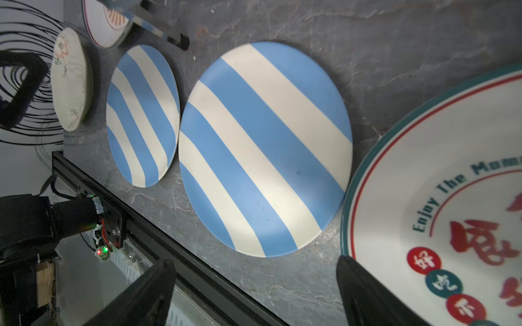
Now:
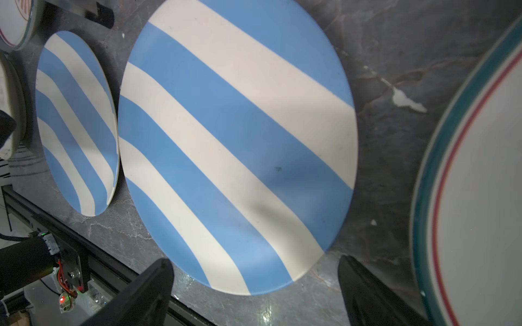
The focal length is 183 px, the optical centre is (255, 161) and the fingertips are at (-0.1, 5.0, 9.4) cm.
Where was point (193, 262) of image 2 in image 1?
[223, 230]
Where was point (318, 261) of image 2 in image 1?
[316, 238]
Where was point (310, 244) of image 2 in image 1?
[313, 225]
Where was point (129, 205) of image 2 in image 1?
[174, 183]
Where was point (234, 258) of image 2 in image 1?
[255, 230]
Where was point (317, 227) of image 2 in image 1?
[318, 215]
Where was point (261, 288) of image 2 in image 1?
[274, 253]
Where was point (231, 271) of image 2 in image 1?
[252, 239]
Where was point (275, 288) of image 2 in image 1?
[284, 254]
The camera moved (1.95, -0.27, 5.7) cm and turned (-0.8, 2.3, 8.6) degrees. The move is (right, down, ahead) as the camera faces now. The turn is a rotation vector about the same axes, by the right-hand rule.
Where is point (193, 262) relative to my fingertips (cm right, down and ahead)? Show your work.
Match in image 1: (223, 230)
Lens distortion: small
With the camera's turn undone = (223, 230) rotated by (0.8, -2.3, -8.6) degrees = (226, 232)
Disparity in x = 226 − 193 = 33 px
Pixels from centre = 226 − 255 = -29 px
Depth = (focal length × move right − pixels from centre × move ahead) ÷ disparity = (183 × 1.95 − (-29) × 5.7) ÷ 33 = (356.85 − (-165.3)) ÷ 33 = 522.15 ÷ 33 = 15.8 cm
Right of the camera ≈ -5.3 cm
Down from the camera ≈ 8.1 cm
From the fingertips = (right, down, depth) − fingertips = (-5.3, 8.1, 15.8) − (-0.1, 5.0, 9.4) = (-5.2, 3.1, 6.4) cm
Between the fingers? no
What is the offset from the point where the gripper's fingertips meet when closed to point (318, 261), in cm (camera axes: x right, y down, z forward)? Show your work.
Match in image 1: (316, 238)
Lens distortion: small
With the camera's turn undone = (316, 238) rotated by (0.8, -2.3, -8.6) degrees = (318, 225)
Disparity in y = 225 − 261 = -36 px
Pixels from centre = 225 − 161 = 64 px
Depth = (focal length × move down − pixels from centre × move ahead) ÷ disparity = (183 × (-0.27) − 64 × 5.7) ÷ (-36) = (-49.41 − 364.8) ÷ (-36) = -414.21 ÷ (-36) = 11.5 cm
Right of the camera ≈ 4.0 cm
Down from the camera ≈ 5.9 cm
From the fingertips = (right, down, depth) − fingertips = (4.0, 5.9, 11.5) − (-0.1, 5.0, 9.4) = (4.1, 0.9, 2.1) cm
Between the fingers? maybe
